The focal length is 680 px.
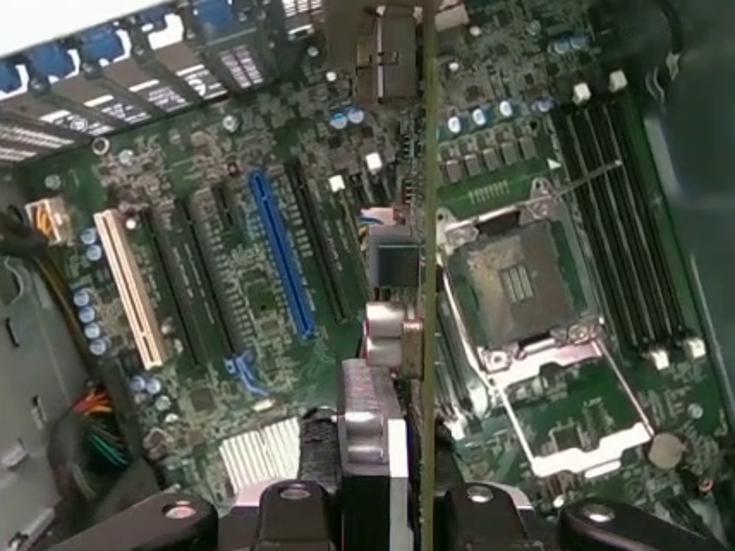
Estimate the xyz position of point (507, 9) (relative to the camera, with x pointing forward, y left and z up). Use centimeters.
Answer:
(35.7, -7.5, 14.3)

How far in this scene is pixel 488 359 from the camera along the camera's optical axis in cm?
37.1

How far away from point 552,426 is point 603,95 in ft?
0.594

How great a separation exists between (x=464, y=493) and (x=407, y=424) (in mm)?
18

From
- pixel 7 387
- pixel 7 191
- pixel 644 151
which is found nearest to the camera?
pixel 7 387

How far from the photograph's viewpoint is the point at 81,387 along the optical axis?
352 mm

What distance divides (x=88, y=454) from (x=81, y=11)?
0.205m

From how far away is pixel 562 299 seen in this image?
0.372 m

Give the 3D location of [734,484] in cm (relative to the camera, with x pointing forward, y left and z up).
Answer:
(39.9, -20.9, -11.9)

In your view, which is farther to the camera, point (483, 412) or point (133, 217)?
point (483, 412)

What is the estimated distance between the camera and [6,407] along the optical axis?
28.2 centimetres

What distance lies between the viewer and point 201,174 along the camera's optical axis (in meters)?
0.357

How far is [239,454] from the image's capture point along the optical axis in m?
0.367

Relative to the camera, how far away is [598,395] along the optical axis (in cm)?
38.0

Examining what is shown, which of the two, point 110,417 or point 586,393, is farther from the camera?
point 586,393

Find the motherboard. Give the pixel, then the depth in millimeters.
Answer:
(531, 127), 362 millimeters

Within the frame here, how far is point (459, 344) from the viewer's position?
14.68 inches

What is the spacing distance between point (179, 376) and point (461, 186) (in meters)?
0.184
